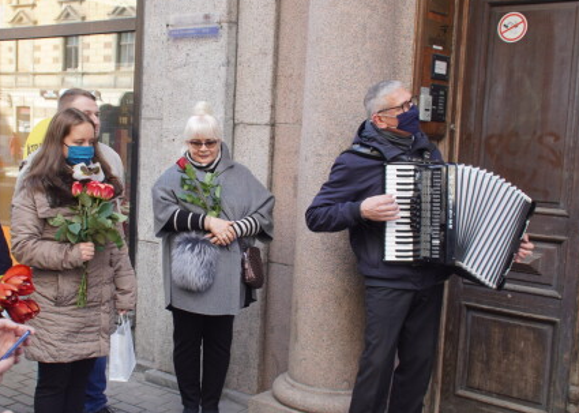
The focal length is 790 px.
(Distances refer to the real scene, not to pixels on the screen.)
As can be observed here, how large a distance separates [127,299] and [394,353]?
1.50m

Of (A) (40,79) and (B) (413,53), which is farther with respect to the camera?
(A) (40,79)

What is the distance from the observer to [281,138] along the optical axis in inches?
212

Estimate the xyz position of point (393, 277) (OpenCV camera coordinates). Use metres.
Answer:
(0.54, 0.37, 4.15)

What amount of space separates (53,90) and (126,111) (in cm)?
133

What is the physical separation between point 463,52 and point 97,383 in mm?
3120

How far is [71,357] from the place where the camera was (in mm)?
4002

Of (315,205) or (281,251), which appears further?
(281,251)

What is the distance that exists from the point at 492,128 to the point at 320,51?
1214 millimetres

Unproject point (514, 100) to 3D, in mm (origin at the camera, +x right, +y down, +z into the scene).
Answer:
(1369, -648, 4925)

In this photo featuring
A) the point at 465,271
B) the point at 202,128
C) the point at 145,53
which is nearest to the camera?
the point at 465,271

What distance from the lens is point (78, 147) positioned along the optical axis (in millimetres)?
4052

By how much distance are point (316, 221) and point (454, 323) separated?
146 cm

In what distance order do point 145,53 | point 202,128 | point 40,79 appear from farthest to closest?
point 40,79 → point 145,53 → point 202,128

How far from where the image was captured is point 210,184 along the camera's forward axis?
4.80 meters

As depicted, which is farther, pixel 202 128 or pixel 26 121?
pixel 26 121

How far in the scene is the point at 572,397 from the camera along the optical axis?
15.6 feet

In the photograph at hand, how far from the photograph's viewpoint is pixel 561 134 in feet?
15.6

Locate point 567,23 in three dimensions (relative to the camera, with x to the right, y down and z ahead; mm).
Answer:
(1618, -1065, 4739)

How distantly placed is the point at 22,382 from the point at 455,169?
143 inches

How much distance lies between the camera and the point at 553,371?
15.9ft

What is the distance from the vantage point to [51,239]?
4.03 metres

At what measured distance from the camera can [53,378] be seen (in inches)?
159
